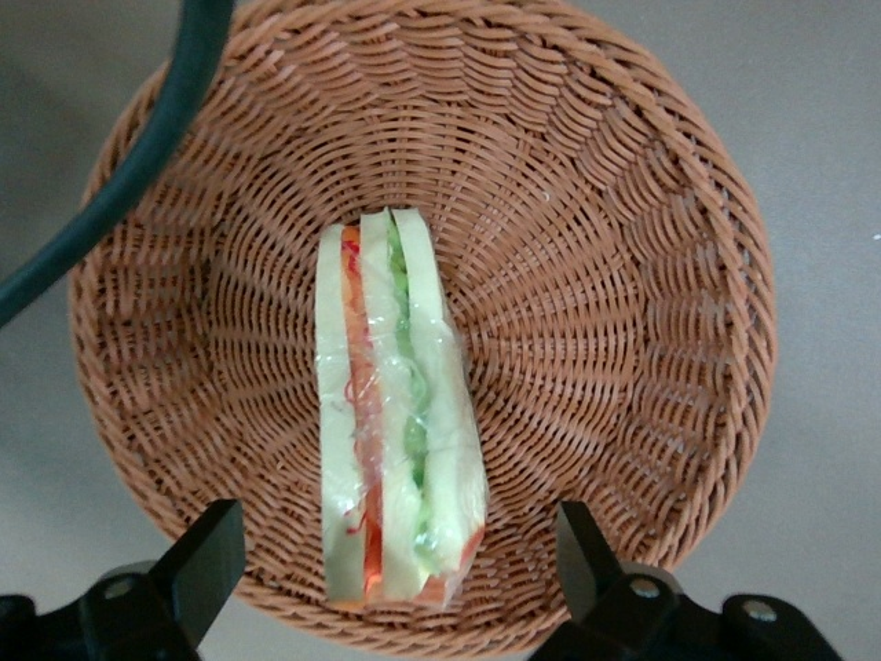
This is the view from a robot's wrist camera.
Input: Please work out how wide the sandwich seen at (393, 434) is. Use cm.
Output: 5.4
